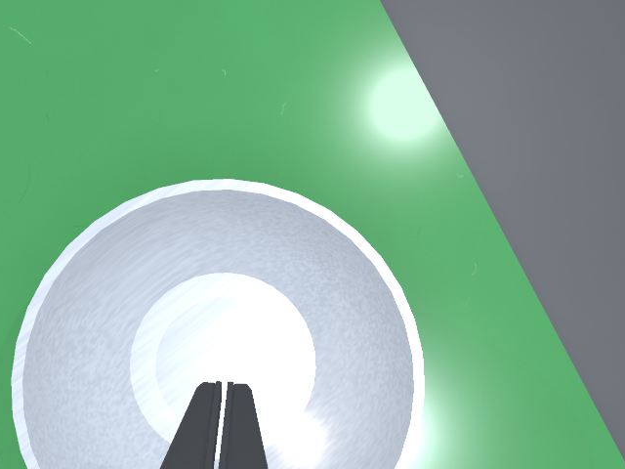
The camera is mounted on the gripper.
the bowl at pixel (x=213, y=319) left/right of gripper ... left
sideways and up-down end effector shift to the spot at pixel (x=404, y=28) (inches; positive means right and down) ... 2.1, -1.7
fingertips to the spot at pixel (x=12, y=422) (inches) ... 5.2
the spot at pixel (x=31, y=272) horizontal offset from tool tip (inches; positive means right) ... -2.8
